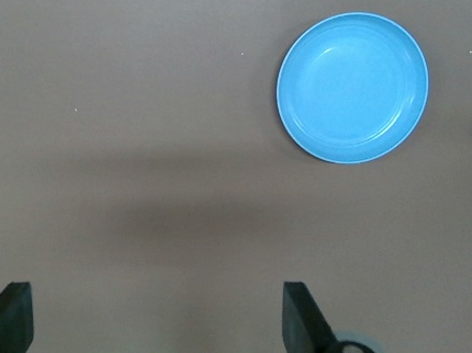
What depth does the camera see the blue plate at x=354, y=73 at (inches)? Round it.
22 inches

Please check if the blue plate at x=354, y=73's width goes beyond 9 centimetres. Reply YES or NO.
YES

